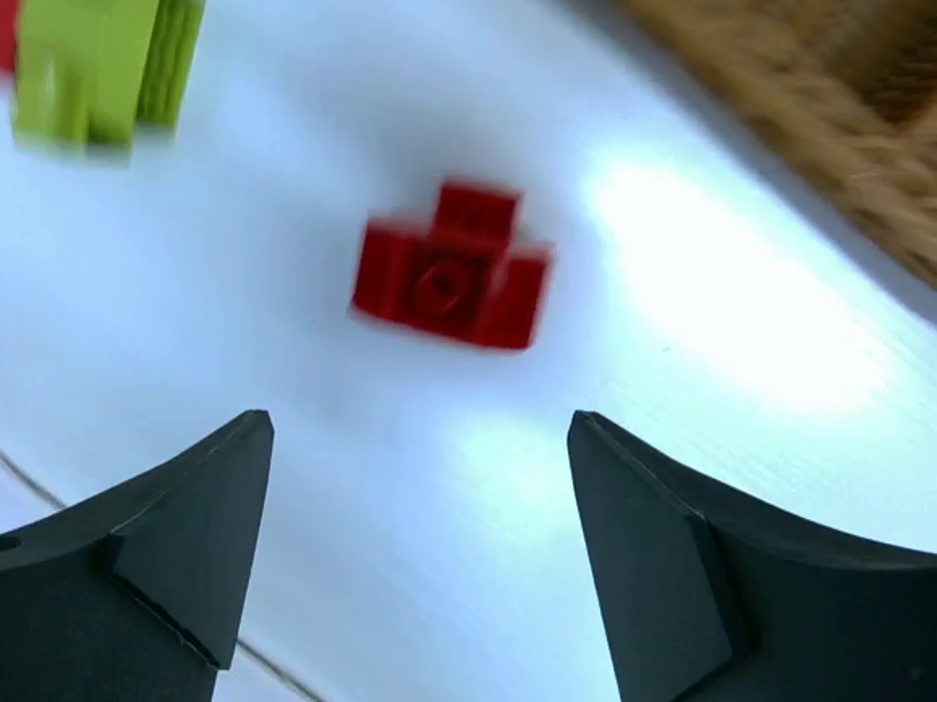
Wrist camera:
Query: Keeping the green lego located at <107, 33> fixed, does the gripper need to slide rightward to come in line with it? Reply YES or NO.
Result: NO.
Query: Please say whether the wicker tray located at <809, 31> appears left or right of the green lego located at <107, 33> in the photo.
Result: Right.
